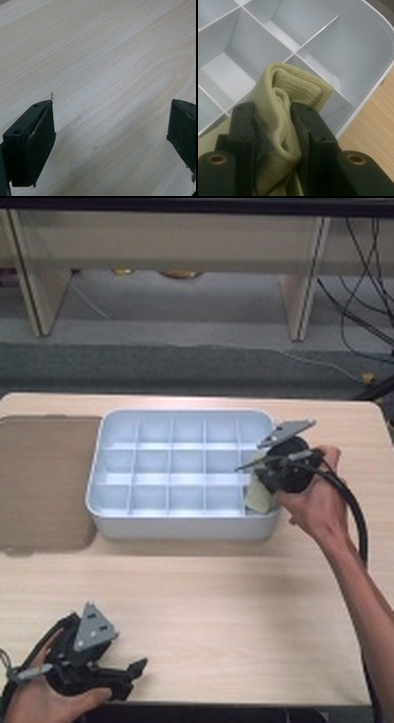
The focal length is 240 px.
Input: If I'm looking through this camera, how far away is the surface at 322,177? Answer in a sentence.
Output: The distance from the camera to the surface at 322,177 is 0.076 m.
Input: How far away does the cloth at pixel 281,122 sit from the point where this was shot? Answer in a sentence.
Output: The cloth at pixel 281,122 has a depth from the camera of 0.088 m.
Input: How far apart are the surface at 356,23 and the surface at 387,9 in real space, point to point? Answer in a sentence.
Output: The actual distance between the surface at 356,23 and the surface at 387,9 is close to 1.627 m.
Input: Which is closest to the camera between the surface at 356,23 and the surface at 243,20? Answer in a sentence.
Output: Weighing the surface at 356,23 against the surface at 243,20 for camera distance, the nearer is the surface at 243,20.
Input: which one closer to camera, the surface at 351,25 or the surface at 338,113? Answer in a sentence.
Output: Between the surface at 338,113 and the surface at 351,25, the nearer to the camera turns out to be the surface at 338,113.
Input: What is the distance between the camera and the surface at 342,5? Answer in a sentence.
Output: The camera sees the surface at 342,5 at a depth of 0.232 m.
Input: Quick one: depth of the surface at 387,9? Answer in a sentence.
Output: The surface at 387,9 lies at roughly 1.690 m from the camera.
